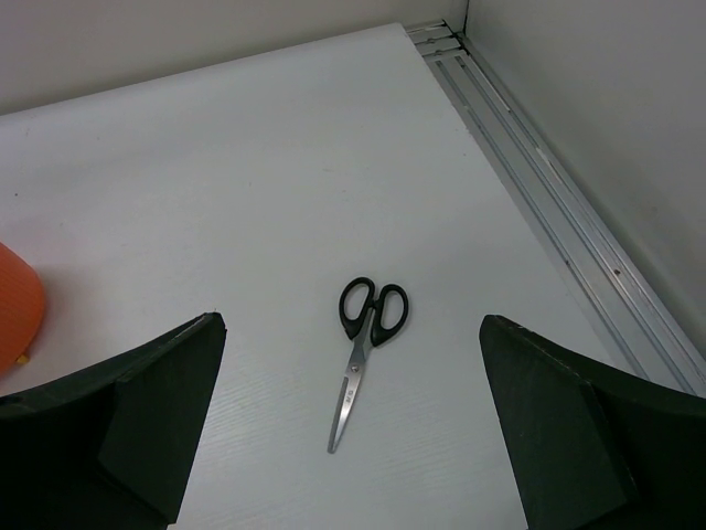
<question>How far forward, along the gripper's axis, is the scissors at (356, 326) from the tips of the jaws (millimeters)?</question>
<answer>Roughly 135 mm</answer>
